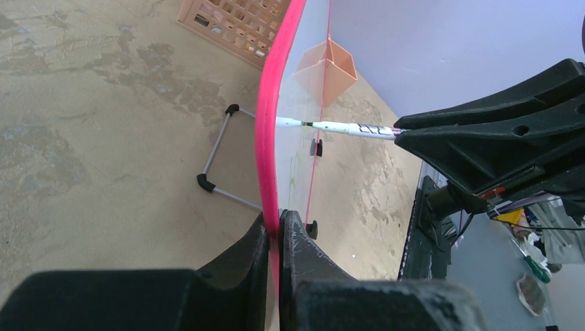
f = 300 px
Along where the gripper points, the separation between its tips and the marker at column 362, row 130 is 10 cm.
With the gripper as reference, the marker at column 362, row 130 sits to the right.
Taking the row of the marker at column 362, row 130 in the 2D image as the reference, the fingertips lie below it.
